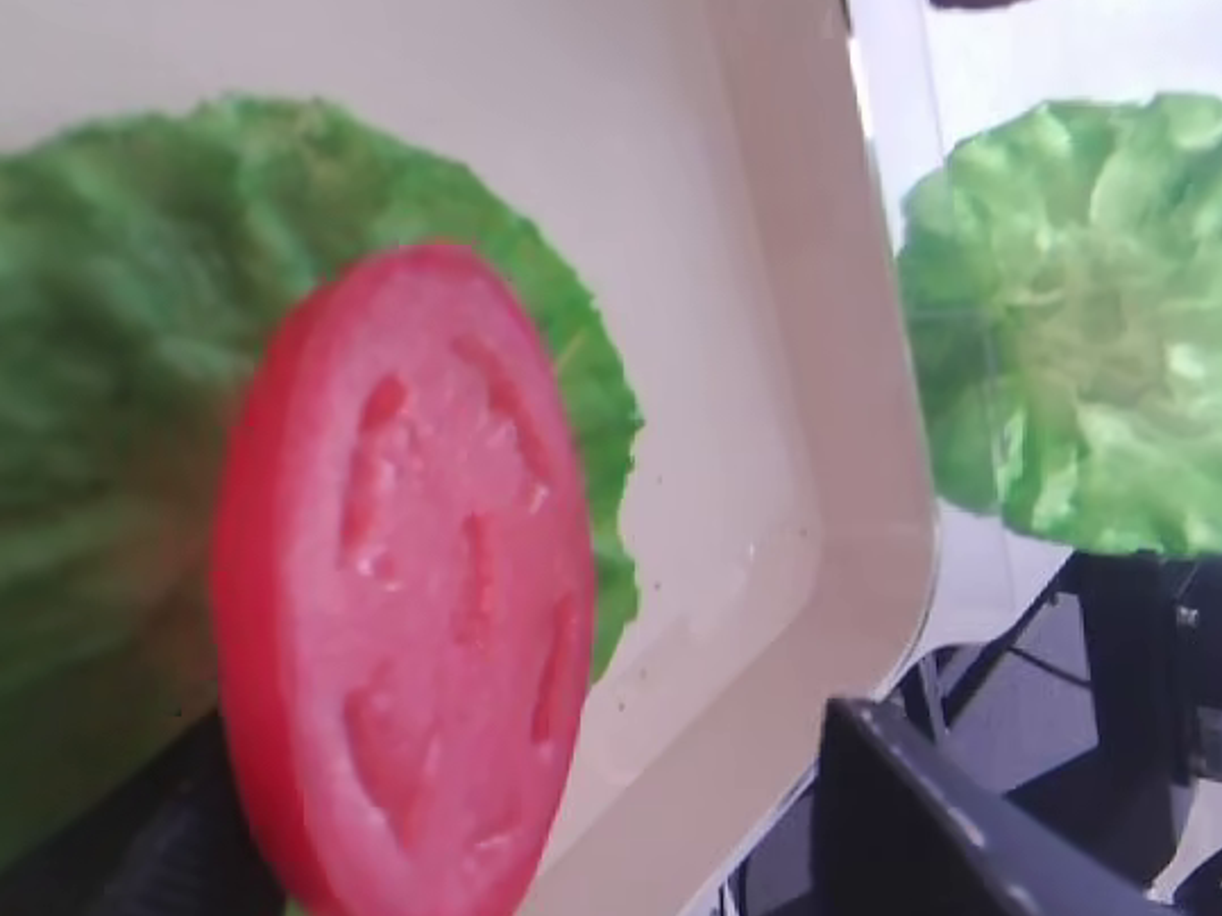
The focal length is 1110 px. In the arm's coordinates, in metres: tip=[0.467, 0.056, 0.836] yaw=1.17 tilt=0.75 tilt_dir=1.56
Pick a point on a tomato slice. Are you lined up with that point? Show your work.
Tomato slice: at (411, 697)
Spot straight below the gripper: (548, 737)
Error right in the picture ≈ -0.023 m
Error up in the picture ≈ 0.012 m
Picture right, in the arm's axes = (cos(yaw), sin(yaw)) = (cos(1.17), sin(1.17)) = (0.390, 0.921)
Picture up, in the arm's axes = (-sin(yaw), cos(yaw)) = (-0.921, 0.390)
Move = error right × picture right + error up × picture up = -0.023 × (0.390, 0.921) + 0.012 × (-0.921, 0.390) = (-0.020, -0.017) m
Goal = tip + move = (0.467, 0.056) + (-0.020, -0.017) = (0.447, 0.039) m
Distance to move = √((-0.020)² + (-0.017)²) = 0.026 m
Lined up (within 0.02 m)? 0.026 ≥ 0.02, so no
